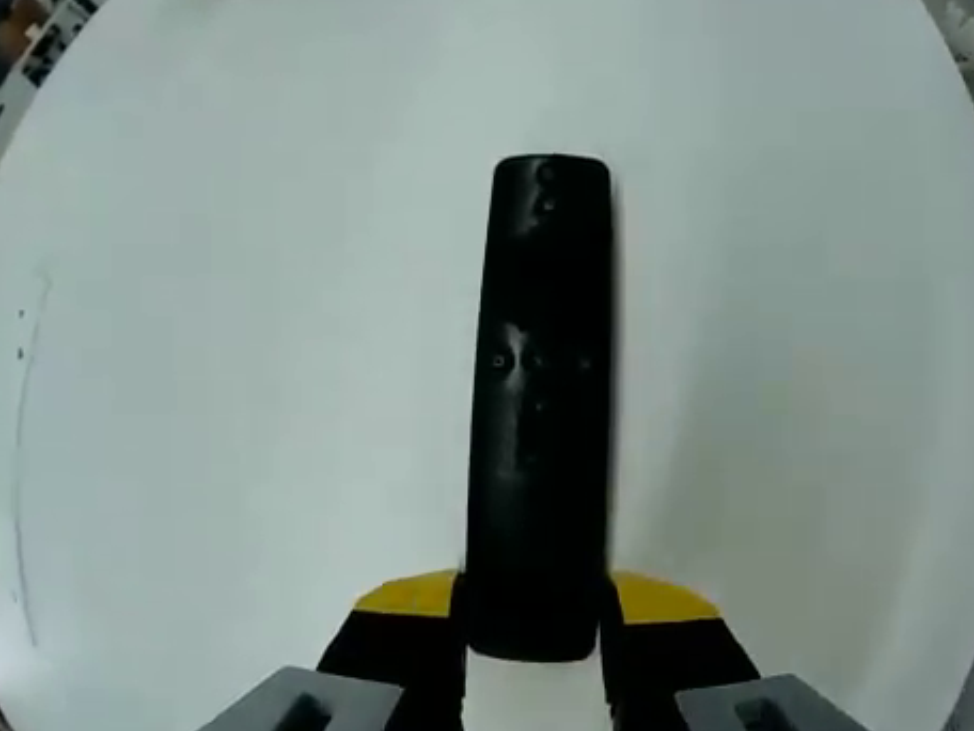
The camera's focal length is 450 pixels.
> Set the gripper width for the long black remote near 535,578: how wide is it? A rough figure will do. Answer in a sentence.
The true width of the long black remote near 535,578 is 37mm.
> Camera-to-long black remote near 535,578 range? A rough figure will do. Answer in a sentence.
The range from the camera to the long black remote near 535,578 is 105mm.
